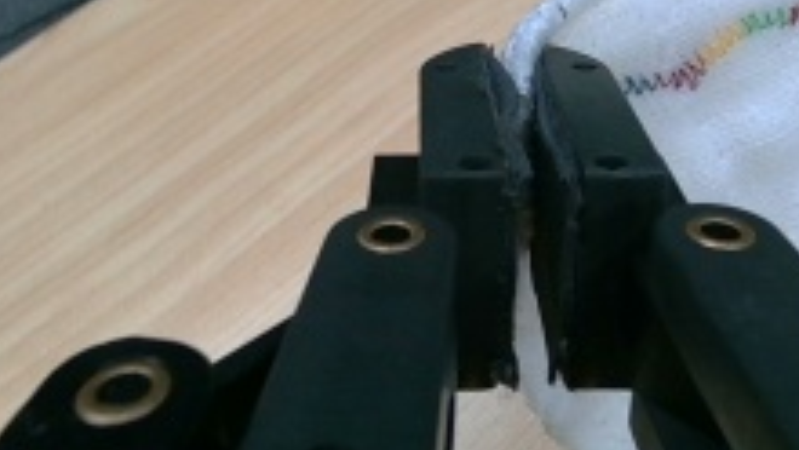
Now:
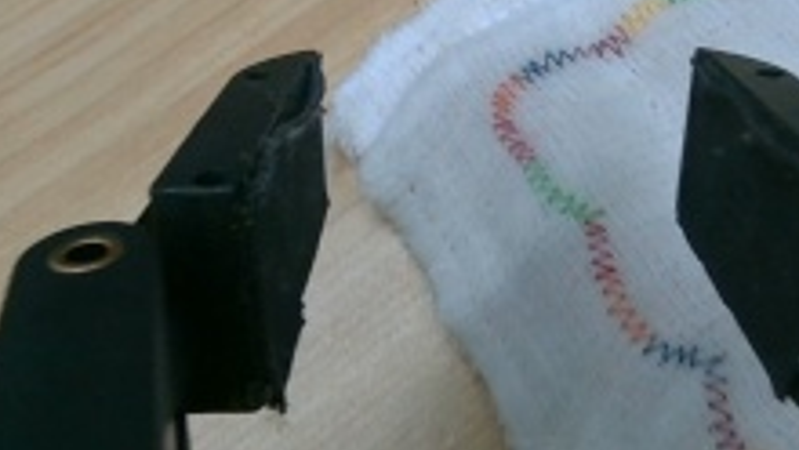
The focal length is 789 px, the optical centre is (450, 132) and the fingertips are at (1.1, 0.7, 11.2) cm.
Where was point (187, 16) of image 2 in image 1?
[227, 200]
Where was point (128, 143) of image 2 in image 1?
[195, 298]
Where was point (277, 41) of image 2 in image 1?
[301, 213]
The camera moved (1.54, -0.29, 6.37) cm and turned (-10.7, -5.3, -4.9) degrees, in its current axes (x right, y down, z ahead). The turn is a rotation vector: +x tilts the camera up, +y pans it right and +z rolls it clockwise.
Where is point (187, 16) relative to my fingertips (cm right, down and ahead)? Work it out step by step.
Same point in image 1: (227, 200)
Lens distortion: small
Corrected for the turn = (227, 200) rotated by (10.7, 5.3, 4.9) degrees = (305, 37)
Disparity in x = 305 − 187 = 118 px
Pixels from centre = 305 − 450 = -145 px
Depth = (focal length × move right − pixels from centre × move ahead) / disparity = (789 × 1.54 − (-145) × 6.37) / 118 = (1215.06 − (-923.65)) / 118 = 2138.71 / 118 = 18.1 cm
Right of the camera = (x − centre x) × depth / focal length = (187 − 450) × 18.1 / 789 = -6.0 cm
Down from the camera = (y − centre y) × depth / focal length = (16 − 132) × 18.1 / 789 = -2.7 cm
Offset = (right, down, depth) − fingertips = (-6.0, -2.7, 18.1) − (1.1, 0.7, 11.2) = (-7.1, -3.4, 6.9) cm
Between the fingers? no
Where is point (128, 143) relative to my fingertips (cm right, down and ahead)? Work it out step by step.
Same point in image 1: (195, 298)
Lens distortion: small
Corrected for the turn = (195, 298) rotated by (10.7, 5.3, 4.9) degrees = (271, 128)
Disparity in x = 271 − 128 = 143 px
Pixels from centre = 271 − 450 = -179 px
Depth = (focal length × move right − pixels from centre × move ahead) / disparity = (789 × 1.54 − (-179) × 6.37) / 143 = (1215.06 − (-1140.23)) / 143 = 2355.29 / 143 = 16.5 cm
Right of the camera = (x − centre x) × depth / focal length = (128 − 450) × 16.5 / 789 = -6.7 cm
Down from the camera = (y − centre y) × depth / focal length = (143 − 132) × 16.5 / 789 = 0.2 cm
Offset = (right, down, depth) − fingertips = (-6.7, 0.2, 16.5) − (1.1, 0.7, 11.2) = (-7.8, -0.5, 5.3) cm
Between the fingers? no
